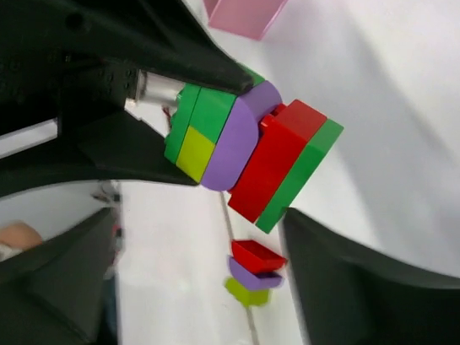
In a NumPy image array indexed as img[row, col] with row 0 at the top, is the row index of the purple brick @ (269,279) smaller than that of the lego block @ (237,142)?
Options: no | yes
no
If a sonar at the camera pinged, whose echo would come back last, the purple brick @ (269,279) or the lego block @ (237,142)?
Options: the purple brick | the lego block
the purple brick
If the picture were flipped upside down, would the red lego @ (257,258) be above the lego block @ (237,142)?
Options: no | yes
yes
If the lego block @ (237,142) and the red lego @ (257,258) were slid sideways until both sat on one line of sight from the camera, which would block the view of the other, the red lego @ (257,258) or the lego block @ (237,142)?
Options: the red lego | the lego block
the lego block
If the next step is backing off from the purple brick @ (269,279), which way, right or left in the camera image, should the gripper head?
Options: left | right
left
